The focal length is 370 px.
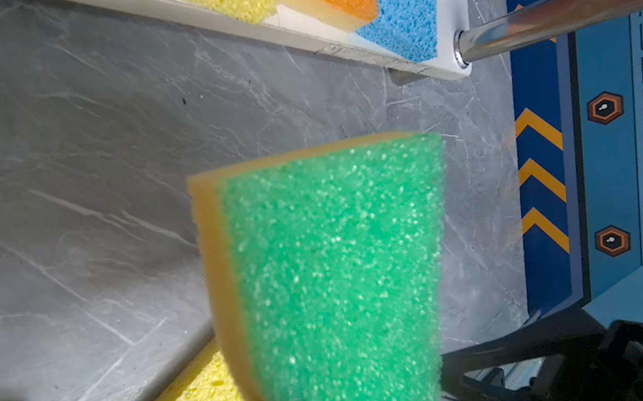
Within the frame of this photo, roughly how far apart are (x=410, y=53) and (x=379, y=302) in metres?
0.21

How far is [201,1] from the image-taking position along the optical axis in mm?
149

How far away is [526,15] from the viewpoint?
0.30 meters

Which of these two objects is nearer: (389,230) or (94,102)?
(389,230)

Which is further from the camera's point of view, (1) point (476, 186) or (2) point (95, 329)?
(1) point (476, 186)

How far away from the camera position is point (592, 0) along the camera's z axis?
27.3 cm

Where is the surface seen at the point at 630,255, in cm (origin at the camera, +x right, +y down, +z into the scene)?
(48.3, 8.3, 61.6)

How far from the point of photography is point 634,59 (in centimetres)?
59.0

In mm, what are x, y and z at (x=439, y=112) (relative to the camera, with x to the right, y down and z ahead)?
(137, -96, 448)

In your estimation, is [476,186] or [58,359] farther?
[476,186]

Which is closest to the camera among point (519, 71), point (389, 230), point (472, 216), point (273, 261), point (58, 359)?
point (273, 261)

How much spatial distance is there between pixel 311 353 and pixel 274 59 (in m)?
0.22

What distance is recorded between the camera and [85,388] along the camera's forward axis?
0.17 metres

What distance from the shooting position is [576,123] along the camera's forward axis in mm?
642

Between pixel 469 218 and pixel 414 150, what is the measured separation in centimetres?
42.9

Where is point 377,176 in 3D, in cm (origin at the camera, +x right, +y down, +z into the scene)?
(1.4, -0.6, 9.5)

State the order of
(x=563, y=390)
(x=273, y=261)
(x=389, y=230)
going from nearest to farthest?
(x=273, y=261) < (x=389, y=230) < (x=563, y=390)

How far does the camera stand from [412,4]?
249 millimetres

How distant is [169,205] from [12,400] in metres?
0.11

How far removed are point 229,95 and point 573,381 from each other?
24.1cm

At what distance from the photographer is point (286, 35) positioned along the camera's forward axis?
7.70 inches

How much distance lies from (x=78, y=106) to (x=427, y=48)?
0.22 m

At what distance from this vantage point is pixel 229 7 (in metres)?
0.16
